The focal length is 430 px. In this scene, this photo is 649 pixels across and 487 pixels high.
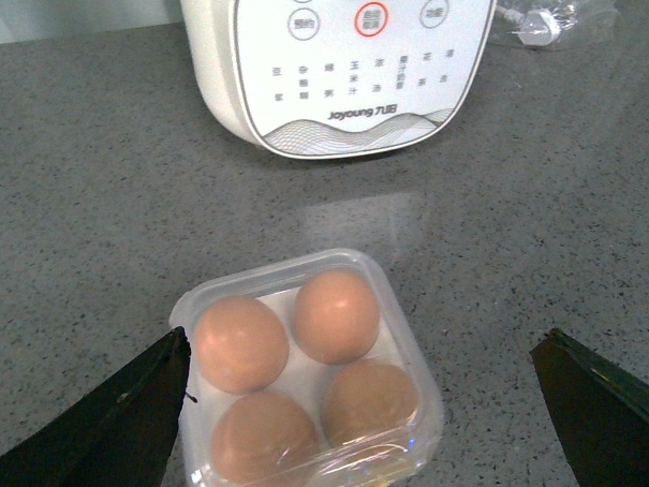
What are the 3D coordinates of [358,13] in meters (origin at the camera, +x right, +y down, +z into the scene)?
(0.018, -0.122, 0.229)

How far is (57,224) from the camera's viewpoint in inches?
11.41

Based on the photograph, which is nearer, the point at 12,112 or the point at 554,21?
the point at 12,112

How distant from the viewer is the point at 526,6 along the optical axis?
0.436m

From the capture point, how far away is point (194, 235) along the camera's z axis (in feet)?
0.930

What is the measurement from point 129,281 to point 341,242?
0.135m

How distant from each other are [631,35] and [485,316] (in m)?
0.416

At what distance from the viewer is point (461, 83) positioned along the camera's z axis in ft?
0.924

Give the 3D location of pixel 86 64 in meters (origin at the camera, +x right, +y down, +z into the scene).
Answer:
(-0.233, -0.175, 0.419)

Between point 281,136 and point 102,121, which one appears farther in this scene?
point 102,121

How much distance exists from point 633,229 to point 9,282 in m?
0.411

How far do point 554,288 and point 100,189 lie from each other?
12.46 inches

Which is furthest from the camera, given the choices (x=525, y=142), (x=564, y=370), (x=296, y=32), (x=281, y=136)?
(x=525, y=142)

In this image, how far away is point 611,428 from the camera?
7.7cm

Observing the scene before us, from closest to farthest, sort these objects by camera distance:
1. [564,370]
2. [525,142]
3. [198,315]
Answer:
[564,370], [198,315], [525,142]

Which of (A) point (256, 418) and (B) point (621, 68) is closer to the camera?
(A) point (256, 418)

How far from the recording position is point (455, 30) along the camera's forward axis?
25.1cm

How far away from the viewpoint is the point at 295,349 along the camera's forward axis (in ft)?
0.628

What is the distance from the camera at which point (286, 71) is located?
9.70 inches

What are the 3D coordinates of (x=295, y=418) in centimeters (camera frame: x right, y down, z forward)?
(-1.1, 6.6, 15.9)

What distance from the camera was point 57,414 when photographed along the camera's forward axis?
8.34 inches

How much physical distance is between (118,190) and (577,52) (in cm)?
46.2

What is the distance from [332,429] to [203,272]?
5.48 inches
